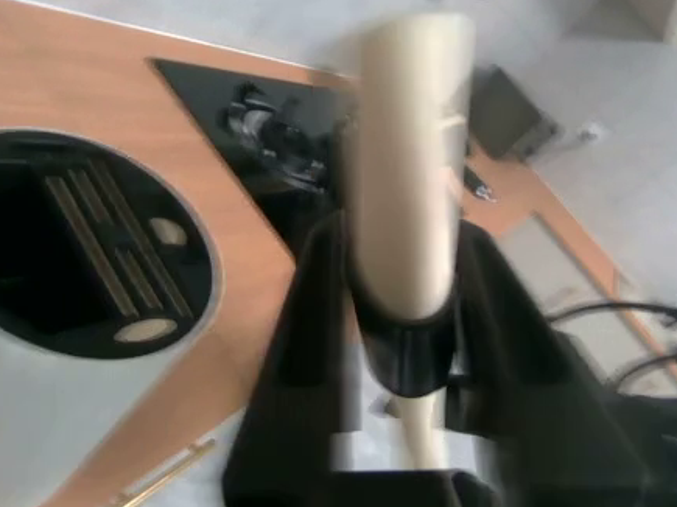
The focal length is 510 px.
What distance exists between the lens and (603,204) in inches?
67.91

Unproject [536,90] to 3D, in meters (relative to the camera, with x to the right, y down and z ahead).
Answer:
(0.704, -0.580, 1.763)

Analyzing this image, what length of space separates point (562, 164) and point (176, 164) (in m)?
1.501

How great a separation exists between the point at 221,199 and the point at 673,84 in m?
1.601

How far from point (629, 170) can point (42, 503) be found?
1.855 m

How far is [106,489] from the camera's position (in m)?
0.382

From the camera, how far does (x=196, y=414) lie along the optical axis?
47.2 cm

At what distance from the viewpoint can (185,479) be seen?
1.417 feet

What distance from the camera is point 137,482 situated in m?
0.400

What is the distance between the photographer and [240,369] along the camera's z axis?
1.782 feet

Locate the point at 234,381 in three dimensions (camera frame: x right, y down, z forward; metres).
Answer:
(-0.106, 0.131, 0.526)

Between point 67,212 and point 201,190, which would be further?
point 201,190

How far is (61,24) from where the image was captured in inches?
27.15

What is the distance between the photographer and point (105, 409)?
26.7 cm

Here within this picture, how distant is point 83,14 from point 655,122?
5.550 ft

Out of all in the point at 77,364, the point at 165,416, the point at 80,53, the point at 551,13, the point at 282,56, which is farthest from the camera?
the point at 551,13

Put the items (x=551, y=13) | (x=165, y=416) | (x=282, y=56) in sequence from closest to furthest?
(x=165, y=416), (x=282, y=56), (x=551, y=13)

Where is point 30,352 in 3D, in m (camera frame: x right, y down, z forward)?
(-0.131, 0.042, 0.220)

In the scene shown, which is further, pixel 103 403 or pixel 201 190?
pixel 201 190

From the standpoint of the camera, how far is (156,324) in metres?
0.257

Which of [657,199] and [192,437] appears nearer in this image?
[192,437]

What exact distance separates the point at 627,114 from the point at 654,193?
285mm

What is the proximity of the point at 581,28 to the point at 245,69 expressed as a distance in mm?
1349
